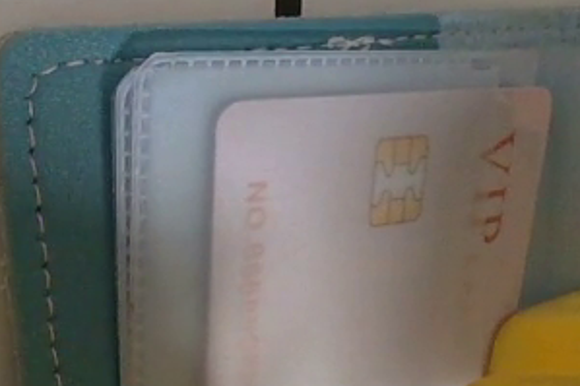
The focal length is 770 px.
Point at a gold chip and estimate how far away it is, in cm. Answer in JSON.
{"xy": [400, 181], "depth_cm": 9.8}
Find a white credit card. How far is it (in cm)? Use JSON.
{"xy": [332, 274], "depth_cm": 9.6}
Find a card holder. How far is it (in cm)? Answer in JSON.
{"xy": [64, 274], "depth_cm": 8.1}
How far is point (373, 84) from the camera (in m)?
0.093
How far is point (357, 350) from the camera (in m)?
0.101
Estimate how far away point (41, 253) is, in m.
0.079
